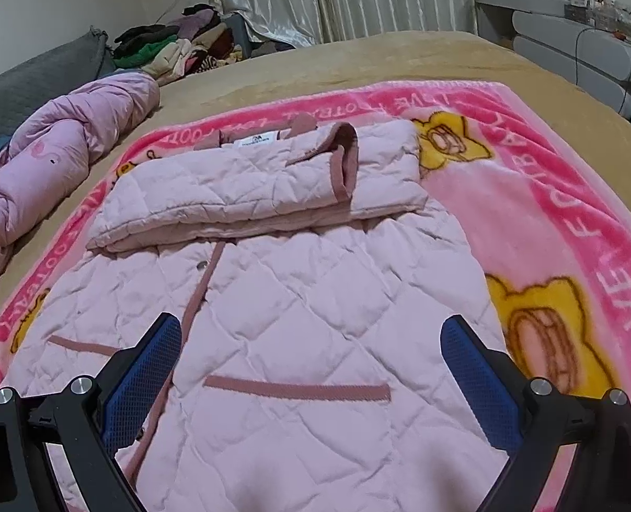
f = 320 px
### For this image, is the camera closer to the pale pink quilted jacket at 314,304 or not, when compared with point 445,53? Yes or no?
yes

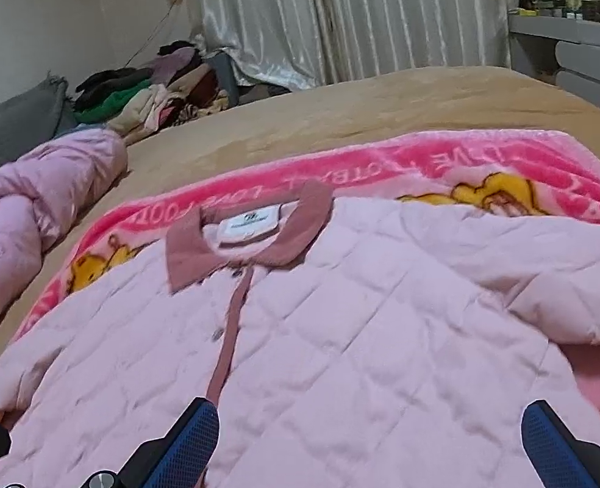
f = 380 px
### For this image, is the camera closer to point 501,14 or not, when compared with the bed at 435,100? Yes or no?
no

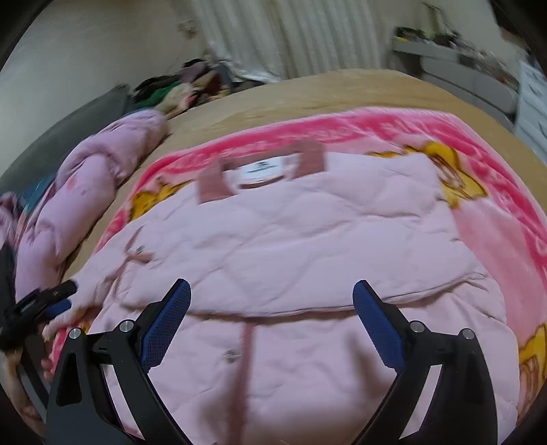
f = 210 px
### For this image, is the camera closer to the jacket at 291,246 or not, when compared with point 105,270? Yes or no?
yes

